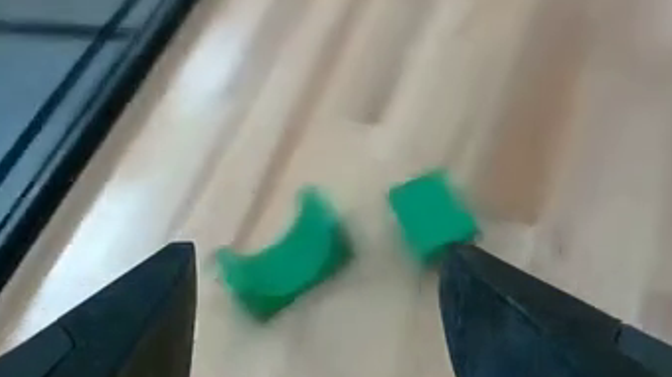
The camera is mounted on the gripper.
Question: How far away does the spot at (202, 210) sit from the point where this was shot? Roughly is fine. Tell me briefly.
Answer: Approximately 35 centimeters.

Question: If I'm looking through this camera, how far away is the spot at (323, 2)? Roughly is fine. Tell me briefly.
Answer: 43 centimeters from the camera.

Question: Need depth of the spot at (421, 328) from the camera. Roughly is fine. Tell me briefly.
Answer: The spot at (421, 328) sits about 28 centimeters away.

